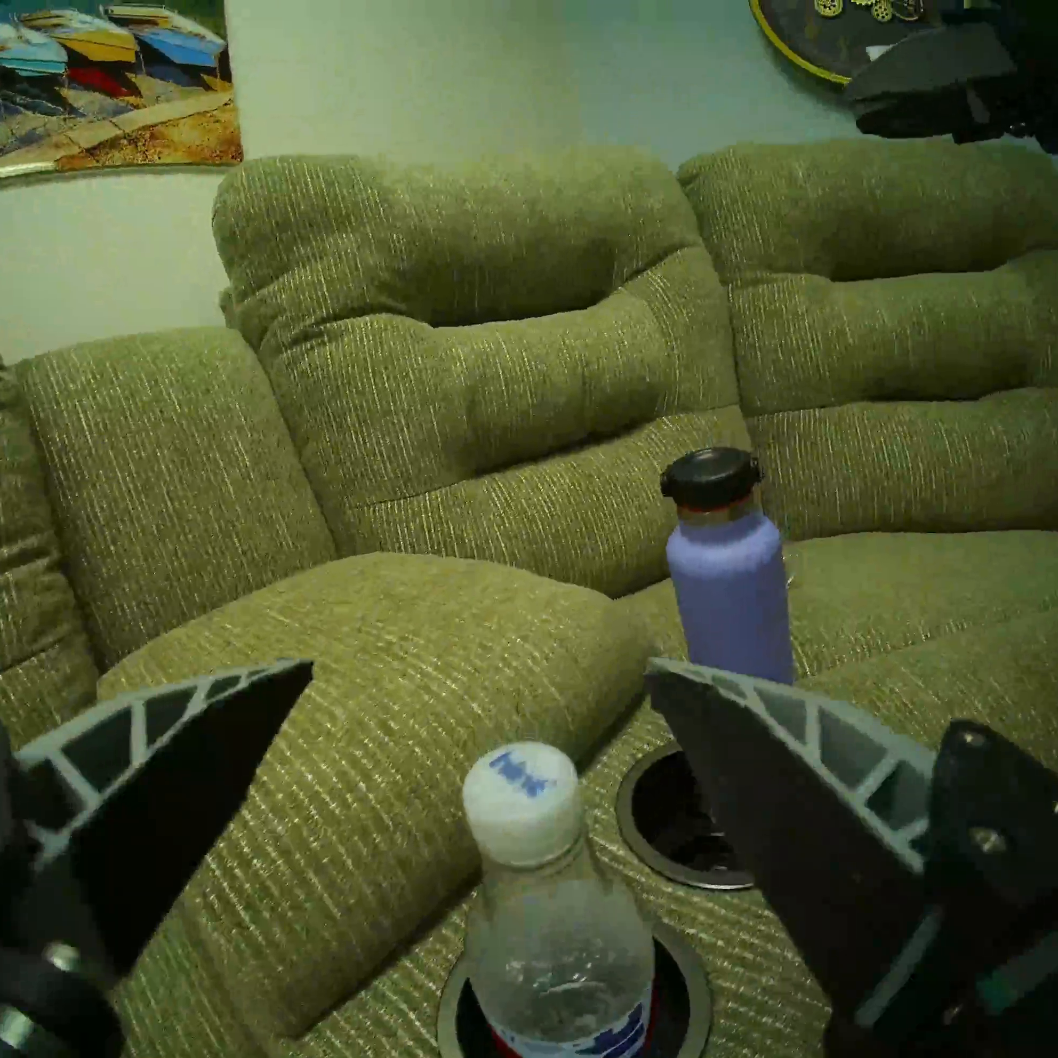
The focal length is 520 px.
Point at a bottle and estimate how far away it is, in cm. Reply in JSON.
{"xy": [558, 935], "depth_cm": 14.0}
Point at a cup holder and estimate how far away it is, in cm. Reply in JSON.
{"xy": [667, 824], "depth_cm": 28.4}
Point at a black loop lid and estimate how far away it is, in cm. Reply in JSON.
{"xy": [710, 479], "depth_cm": 29.3}
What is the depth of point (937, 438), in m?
0.662
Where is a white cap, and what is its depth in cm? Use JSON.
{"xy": [520, 795], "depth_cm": 14.0}
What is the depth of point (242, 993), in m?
0.173
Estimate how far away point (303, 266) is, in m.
0.590
